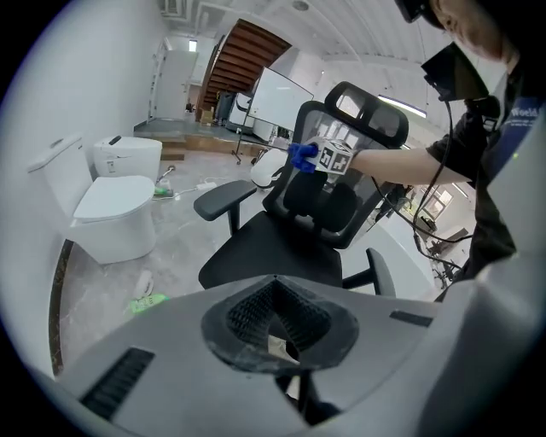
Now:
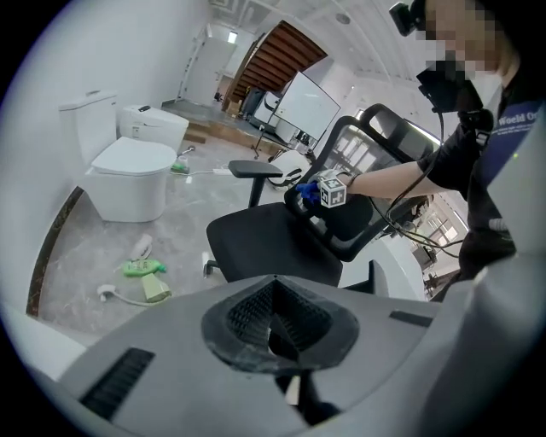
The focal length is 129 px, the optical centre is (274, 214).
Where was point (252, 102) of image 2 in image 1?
[225, 107]
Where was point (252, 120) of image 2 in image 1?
[228, 125]
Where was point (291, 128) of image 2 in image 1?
[268, 126]
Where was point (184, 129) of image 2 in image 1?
[159, 151]
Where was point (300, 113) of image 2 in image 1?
[274, 108]
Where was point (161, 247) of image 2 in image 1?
[162, 279]
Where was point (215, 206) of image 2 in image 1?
[206, 224]
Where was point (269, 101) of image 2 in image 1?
[241, 102]
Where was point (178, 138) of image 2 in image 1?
[155, 163]
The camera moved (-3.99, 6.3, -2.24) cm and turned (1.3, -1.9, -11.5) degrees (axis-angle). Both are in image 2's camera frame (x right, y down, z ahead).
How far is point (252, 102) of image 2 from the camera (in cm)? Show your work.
In image 1: (225, 107)
Lens distortion: too large to triangulate
Estimated depth: about 311.1 cm
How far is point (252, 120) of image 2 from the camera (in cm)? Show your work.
In image 1: (228, 125)
Lens distortion: too large to triangulate
Estimated depth: about 296.6 cm
